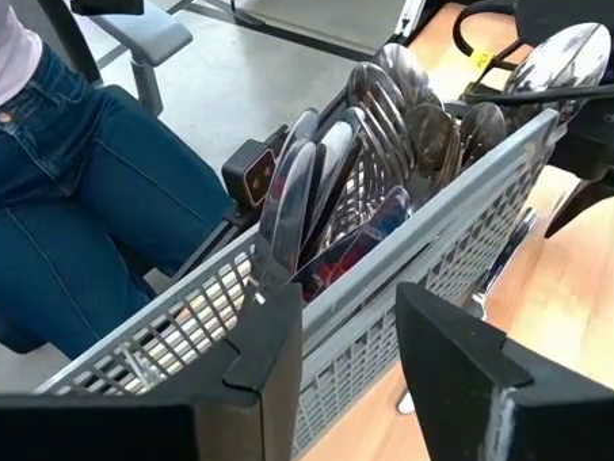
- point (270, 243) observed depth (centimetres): 20
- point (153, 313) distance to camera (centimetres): 24
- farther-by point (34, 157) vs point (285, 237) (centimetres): 48
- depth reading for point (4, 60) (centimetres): 63
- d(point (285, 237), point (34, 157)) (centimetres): 64
